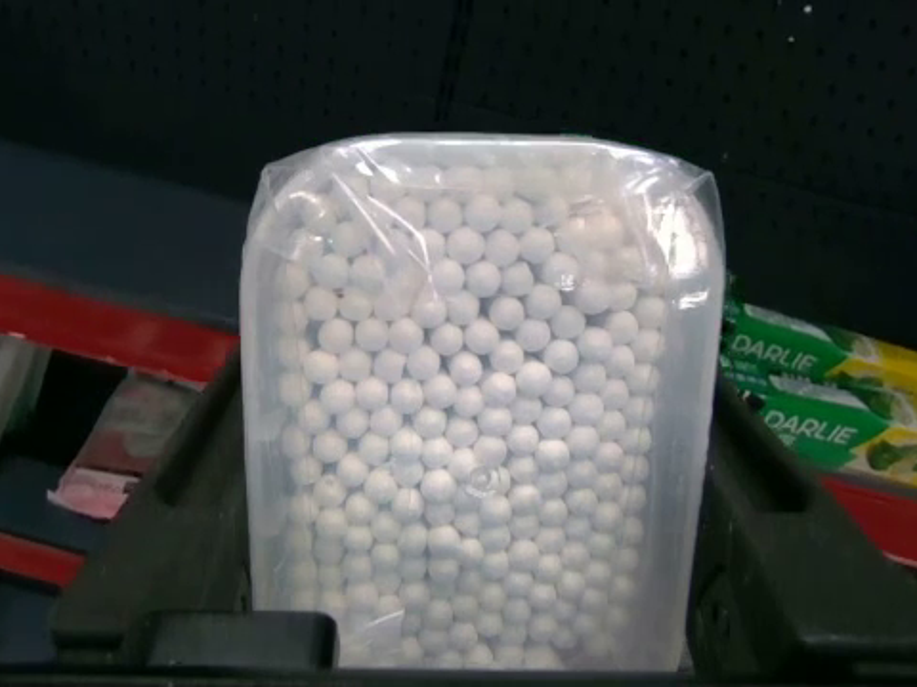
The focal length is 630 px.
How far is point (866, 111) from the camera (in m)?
0.520
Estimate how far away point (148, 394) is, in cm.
79.5
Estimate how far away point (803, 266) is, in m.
0.604
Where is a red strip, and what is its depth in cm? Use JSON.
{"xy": [117, 334], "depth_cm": 39.6}
